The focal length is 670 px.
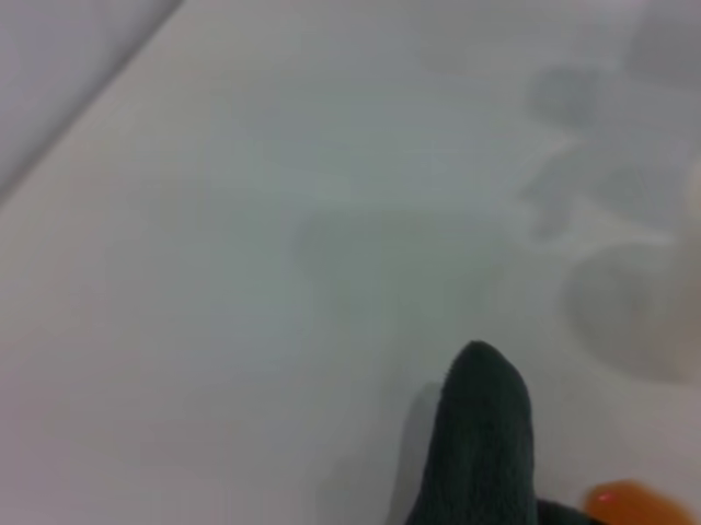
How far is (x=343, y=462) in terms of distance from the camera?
10.06 inches

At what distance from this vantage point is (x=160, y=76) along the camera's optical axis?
0.406m

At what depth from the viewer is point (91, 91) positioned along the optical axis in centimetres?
40.0

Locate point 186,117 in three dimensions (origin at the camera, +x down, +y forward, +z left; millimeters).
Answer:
(-84, 381, 89)

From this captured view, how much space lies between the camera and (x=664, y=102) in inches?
14.89

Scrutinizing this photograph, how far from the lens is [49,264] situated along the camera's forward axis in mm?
318

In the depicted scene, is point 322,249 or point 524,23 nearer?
point 322,249

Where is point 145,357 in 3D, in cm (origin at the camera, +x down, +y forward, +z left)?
(3.9, 28.6, 8.4)

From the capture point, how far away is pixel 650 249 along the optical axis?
1.032 ft

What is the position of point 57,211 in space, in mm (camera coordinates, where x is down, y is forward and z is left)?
(-27, 339, 144)

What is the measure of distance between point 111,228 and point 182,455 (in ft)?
0.423

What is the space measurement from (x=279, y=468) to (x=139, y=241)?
0.449 feet

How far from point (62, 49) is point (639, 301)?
33.9 cm

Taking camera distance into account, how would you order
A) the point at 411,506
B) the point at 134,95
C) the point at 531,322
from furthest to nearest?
the point at 134,95 > the point at 531,322 > the point at 411,506

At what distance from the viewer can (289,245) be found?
0.322m

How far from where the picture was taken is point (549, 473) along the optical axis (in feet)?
0.823

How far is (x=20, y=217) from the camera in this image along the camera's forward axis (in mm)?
337

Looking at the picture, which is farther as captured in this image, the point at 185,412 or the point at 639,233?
the point at 639,233

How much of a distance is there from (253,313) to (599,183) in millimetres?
187

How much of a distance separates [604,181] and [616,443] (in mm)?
143

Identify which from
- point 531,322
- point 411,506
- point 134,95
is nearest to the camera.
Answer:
point 411,506

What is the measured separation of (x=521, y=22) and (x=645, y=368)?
0.819 feet

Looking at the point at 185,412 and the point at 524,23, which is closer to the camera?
the point at 185,412
